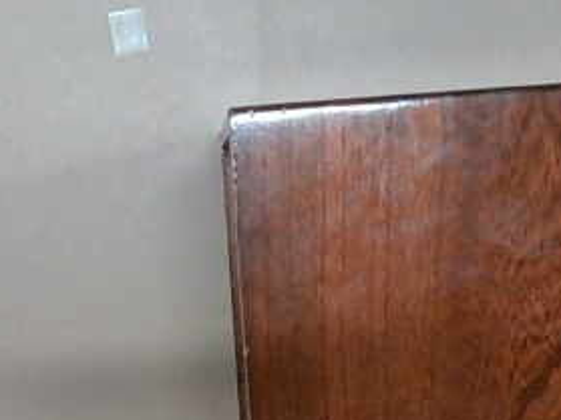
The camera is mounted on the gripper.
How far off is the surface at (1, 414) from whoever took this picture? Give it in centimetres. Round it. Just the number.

55

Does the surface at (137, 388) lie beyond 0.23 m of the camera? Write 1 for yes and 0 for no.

1

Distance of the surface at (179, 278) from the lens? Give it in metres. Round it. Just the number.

0.57

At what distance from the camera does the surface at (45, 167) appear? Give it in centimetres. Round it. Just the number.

55

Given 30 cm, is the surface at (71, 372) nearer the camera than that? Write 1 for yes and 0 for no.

0

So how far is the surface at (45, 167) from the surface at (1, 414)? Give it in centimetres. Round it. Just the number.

19

